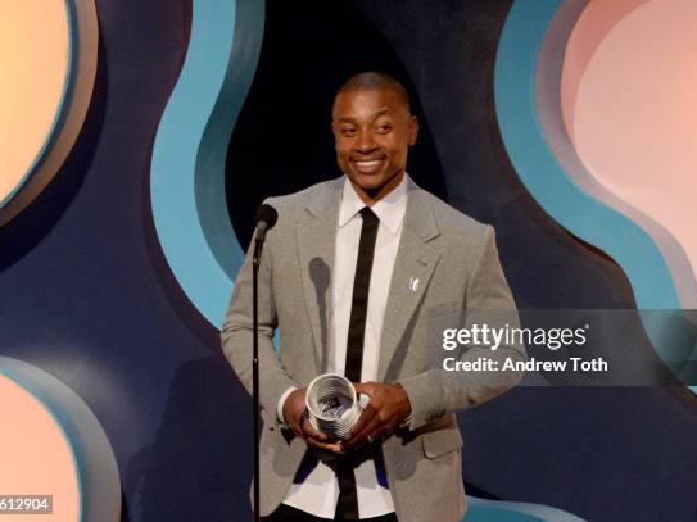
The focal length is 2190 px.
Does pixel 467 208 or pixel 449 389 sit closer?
pixel 449 389

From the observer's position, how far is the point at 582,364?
7.56 meters

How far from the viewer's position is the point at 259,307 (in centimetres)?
590

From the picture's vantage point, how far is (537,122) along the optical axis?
7.62 meters

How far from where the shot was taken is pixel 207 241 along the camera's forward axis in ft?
25.2

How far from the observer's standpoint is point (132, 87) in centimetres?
808

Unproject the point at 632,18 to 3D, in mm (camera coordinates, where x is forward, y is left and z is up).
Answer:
(7629, -990, 846)

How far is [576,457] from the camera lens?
25.2 ft

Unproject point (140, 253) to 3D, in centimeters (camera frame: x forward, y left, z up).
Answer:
(807, 77, 3)

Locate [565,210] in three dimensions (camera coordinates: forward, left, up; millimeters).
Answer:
(7575, -751, 173)

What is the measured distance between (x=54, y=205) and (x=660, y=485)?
2.46 metres

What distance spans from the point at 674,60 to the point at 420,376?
7.83ft

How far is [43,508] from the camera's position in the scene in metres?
7.53

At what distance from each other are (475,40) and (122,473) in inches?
80.3

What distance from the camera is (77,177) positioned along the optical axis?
8.14 meters

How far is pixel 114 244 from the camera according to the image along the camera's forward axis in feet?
26.5

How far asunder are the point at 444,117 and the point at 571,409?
1159 mm

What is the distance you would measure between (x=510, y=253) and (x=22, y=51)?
1.89 meters

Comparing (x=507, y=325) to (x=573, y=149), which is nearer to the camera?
(x=507, y=325)

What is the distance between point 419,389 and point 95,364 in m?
2.78

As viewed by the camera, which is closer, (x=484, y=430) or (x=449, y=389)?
(x=449, y=389)
